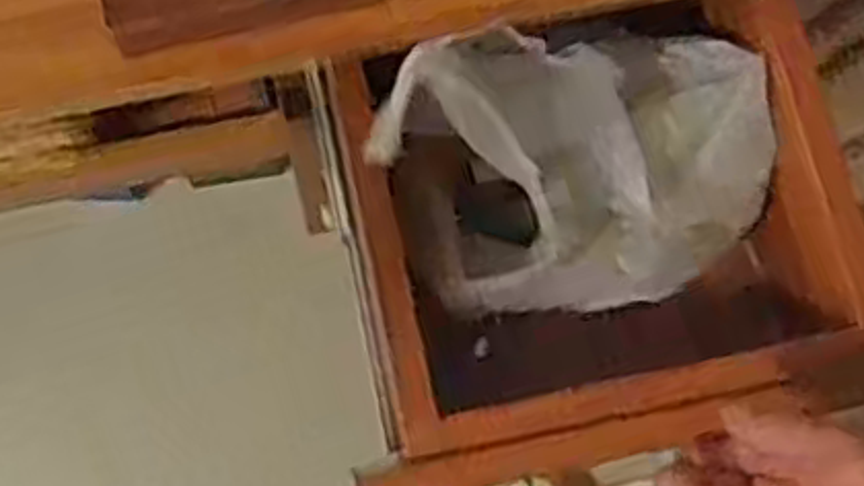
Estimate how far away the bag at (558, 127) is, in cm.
60.3
